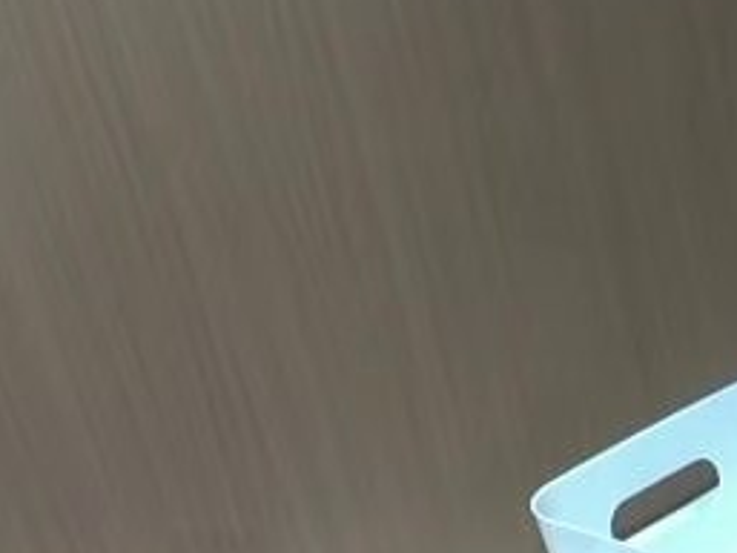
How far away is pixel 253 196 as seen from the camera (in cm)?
59.3

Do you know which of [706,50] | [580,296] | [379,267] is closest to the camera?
[379,267]

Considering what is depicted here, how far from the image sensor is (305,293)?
61.1 centimetres

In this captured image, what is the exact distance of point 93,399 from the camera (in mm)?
542

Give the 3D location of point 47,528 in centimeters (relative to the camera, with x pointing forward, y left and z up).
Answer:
(52.8, 15.6, -12.2)

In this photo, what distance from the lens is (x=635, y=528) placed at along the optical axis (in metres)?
0.74

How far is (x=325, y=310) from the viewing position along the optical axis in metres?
0.62

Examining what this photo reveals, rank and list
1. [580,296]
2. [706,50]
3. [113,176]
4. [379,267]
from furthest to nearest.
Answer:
[706,50] → [580,296] → [379,267] → [113,176]

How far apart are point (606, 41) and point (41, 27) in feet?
1.15

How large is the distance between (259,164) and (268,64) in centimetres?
5.1

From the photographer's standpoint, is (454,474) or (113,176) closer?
(113,176)

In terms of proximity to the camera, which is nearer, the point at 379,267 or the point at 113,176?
the point at 113,176

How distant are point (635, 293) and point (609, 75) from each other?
0.13 m

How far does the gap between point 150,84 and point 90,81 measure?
3.1 cm

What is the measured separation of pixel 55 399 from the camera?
1.741ft

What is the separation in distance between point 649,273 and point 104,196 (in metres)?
0.37

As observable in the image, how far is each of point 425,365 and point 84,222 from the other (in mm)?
220

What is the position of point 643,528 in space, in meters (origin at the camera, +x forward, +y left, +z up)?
(0.746, -0.174, -0.162)

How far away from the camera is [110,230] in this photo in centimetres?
54.6

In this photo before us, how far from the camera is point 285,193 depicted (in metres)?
0.60

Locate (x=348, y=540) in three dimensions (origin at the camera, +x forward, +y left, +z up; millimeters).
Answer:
(631, 11, -148)

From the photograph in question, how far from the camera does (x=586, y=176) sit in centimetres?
72.2

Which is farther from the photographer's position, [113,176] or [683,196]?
[683,196]
